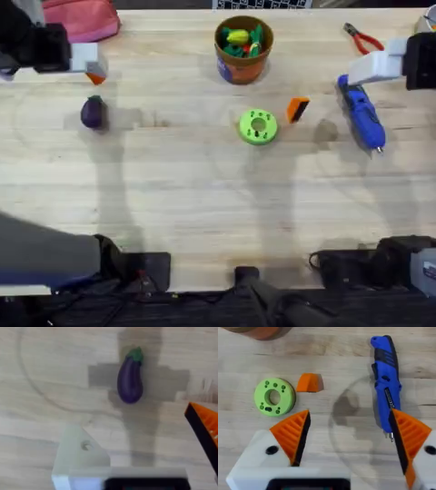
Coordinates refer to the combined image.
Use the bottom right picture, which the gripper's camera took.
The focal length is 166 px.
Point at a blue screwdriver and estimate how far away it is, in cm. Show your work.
Position in the image: (385, 381)
Edge pixels: (375, 387), (400, 384)
Apparent size = sqrt((400 - 375)**2 + (387 - 384)**2) = 25 px
Real size ~ 5.3 cm
Distance from the camera = focal length * real size / apparent size = 166 * 5.3 / 25 = 35.2 cm
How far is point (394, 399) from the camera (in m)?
0.336
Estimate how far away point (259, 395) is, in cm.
37.5
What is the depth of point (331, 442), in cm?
39.4
